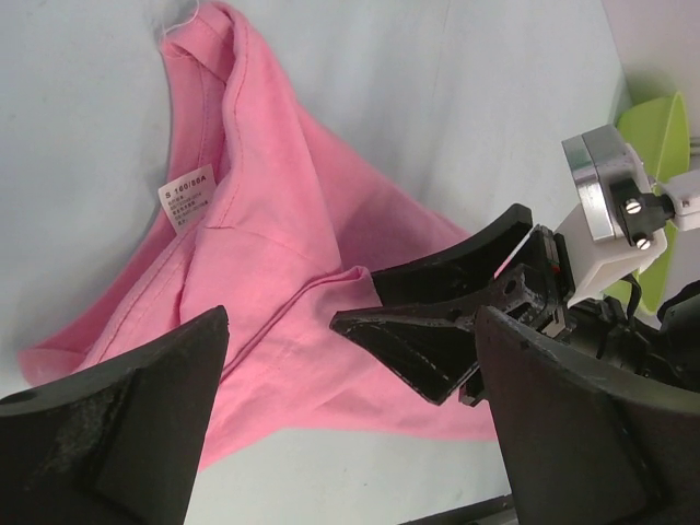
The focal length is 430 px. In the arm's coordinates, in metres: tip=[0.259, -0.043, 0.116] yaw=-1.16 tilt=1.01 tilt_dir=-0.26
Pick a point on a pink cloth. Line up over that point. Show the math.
Pink cloth: at (302, 219)
Going straight down, the gripper lands at: (218, 282)
Error right in the picture ≈ 0.051 m
Error up in the picture ≈ 0.030 m
Picture right, in the arm's axes = (cos(yaw), sin(yaw)) = (cos(-1.16), sin(-1.16)) = (0.399, -0.917)
Picture up, in the arm's axes = (-sin(yaw), cos(yaw)) = (0.917, 0.399)
Move = error right × picture right + error up × picture up = 0.051 × (0.399, -0.917) + 0.030 × (0.917, 0.399) = (0.048, -0.035) m
Goal = tip + move = (0.259, -0.043) + (0.048, -0.035) = (0.307, -0.078) m
Distance to move = √(0.048² + (-0.035)²) = 0.059 m
Already lined up (within 0.02 m)? 0.059 ≥ 0.02, so no
